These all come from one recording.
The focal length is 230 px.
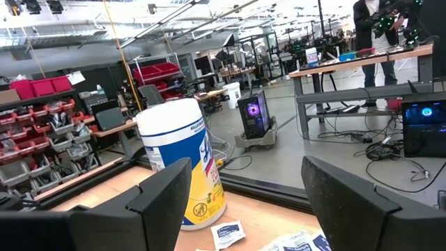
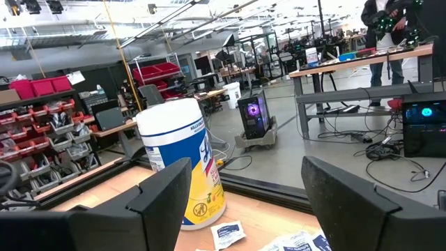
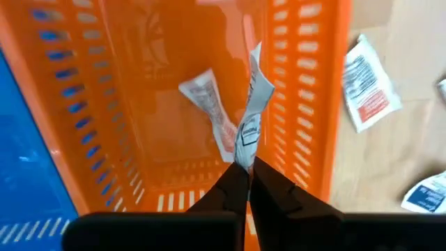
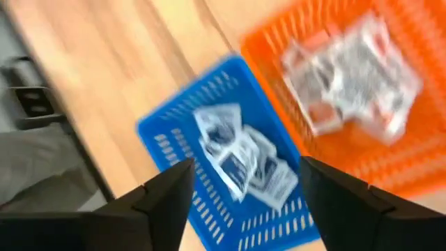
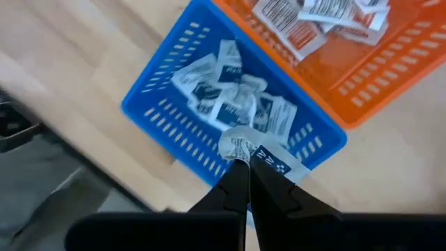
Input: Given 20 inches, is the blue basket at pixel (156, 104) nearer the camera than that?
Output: yes
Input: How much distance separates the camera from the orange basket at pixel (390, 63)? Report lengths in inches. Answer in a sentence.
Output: The camera sees the orange basket at pixel (390, 63) at a depth of 6.8 inches.
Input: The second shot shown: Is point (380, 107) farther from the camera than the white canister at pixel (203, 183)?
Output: yes
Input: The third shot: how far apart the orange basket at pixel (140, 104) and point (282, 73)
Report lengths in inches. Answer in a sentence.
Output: The distance of the orange basket at pixel (140, 104) from point (282, 73) is about 3.3 inches.
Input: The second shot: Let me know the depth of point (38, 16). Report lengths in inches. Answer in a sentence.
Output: The picture puts point (38, 16) at a depth of 125.8 inches.
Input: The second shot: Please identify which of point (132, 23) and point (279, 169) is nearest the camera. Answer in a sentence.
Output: Of point (132, 23) and point (279, 169), nearest the camera position is point (279, 169).
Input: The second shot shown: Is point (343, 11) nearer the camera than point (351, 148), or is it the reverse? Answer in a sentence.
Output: Between point (343, 11) and point (351, 148), the one that comes first in depth is point (351, 148).
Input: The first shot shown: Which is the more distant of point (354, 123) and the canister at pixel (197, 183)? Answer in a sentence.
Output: Of the two, point (354, 123) and the canister at pixel (197, 183), the farther is point (354, 123).
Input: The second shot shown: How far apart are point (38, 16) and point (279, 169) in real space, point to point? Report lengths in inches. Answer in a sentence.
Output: Taking depth into account, point (38, 16) and point (279, 169) are 153.1 inches apart.
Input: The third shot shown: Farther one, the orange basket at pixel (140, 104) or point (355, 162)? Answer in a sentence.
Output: Of the orange basket at pixel (140, 104) and point (355, 162), the one sitting further away is point (355, 162).
